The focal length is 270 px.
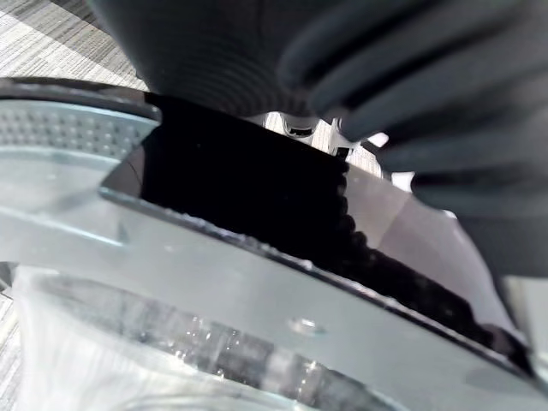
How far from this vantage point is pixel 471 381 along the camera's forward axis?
69mm

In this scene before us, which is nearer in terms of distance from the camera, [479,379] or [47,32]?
[479,379]

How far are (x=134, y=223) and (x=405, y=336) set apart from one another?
3.21 inches

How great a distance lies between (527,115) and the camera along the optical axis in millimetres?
40

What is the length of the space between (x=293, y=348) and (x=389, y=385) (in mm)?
32

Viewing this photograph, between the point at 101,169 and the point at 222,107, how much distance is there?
1.57 inches

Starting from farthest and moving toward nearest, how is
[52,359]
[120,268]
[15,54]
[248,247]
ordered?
[15,54], [52,359], [120,268], [248,247]

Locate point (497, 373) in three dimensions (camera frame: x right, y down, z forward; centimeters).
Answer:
(5.2, 3.6, 6.4)

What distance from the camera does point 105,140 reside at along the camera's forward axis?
72 mm

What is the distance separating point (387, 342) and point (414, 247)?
0.026 m

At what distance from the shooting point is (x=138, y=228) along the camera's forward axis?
0.266ft

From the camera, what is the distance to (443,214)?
82 millimetres

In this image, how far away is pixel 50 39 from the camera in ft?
2.228

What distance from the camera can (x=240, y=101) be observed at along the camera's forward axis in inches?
2.50

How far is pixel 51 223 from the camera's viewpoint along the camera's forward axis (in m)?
0.095

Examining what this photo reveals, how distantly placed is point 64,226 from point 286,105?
0.089 m

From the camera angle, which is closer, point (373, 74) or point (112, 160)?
point (373, 74)

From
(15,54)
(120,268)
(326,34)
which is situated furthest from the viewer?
(15,54)

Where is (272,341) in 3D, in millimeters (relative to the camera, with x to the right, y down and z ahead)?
(-3, 42, 93)

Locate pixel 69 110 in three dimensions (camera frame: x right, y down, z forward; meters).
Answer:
(-0.054, -0.028, 0.068)

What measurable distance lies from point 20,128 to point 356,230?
0.098 m

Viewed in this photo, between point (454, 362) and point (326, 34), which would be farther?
point (454, 362)

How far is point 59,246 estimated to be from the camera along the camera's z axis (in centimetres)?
10.8
